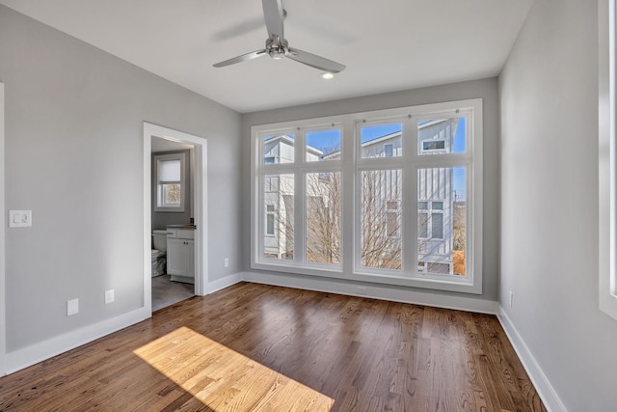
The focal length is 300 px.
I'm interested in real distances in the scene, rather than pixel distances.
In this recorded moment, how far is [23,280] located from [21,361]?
0.59 metres

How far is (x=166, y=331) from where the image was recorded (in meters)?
2.91

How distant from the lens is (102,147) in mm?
2785

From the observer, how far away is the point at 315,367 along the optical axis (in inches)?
90.0

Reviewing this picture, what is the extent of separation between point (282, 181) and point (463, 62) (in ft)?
8.92

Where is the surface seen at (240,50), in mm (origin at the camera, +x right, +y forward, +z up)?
(-630, 2799, 1438)

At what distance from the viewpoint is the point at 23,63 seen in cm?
225

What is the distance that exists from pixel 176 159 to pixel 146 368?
4.43 m

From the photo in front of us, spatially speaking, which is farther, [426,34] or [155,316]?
[155,316]

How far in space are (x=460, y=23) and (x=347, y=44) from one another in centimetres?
90

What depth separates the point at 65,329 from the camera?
251 centimetres

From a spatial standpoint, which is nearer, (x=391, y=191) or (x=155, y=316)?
(x=155, y=316)

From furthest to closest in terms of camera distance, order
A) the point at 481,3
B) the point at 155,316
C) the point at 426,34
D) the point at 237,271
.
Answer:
the point at 237,271
the point at 155,316
the point at 426,34
the point at 481,3

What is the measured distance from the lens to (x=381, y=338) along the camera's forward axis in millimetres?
2764

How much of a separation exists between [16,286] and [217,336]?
5.08 ft

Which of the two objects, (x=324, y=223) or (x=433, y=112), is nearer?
(x=433, y=112)

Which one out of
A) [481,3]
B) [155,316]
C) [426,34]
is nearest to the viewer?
[481,3]

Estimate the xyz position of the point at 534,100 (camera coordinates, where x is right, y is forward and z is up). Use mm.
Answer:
(1580, 2111, 735)

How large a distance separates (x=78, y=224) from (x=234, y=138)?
247cm

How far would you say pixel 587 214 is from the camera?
1393 millimetres

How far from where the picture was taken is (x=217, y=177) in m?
4.25

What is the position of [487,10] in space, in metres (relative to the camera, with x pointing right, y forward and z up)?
(1.30, 2.20, 1.43)

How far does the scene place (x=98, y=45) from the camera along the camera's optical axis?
270 centimetres
